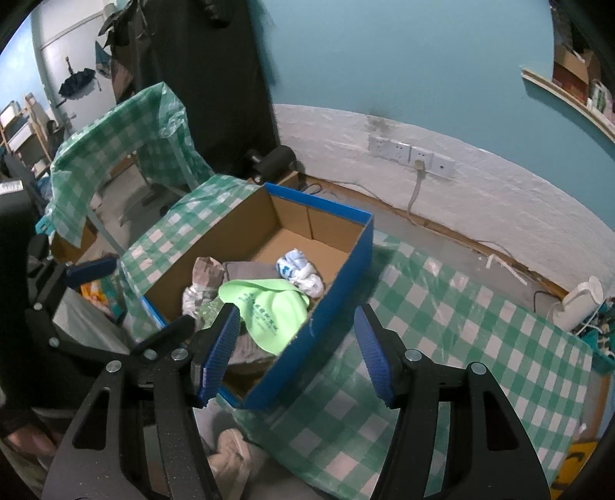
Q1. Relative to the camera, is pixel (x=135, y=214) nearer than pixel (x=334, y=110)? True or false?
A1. false

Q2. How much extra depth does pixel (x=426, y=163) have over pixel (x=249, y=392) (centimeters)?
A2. 53.7 cm

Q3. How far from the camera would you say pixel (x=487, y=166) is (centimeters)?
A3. 56.9 cm

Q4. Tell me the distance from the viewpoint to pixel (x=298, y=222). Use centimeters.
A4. 46.3 cm

